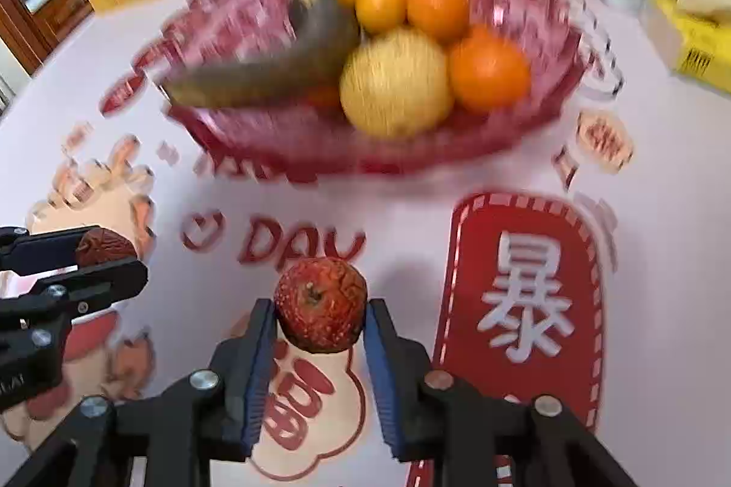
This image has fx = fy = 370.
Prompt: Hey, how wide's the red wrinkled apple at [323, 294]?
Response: 28 millimetres wide.

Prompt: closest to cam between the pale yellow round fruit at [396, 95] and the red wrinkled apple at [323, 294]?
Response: The closer one is the red wrinkled apple.

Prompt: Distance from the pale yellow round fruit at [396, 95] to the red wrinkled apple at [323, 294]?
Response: Somewhere around 119 millimetres.

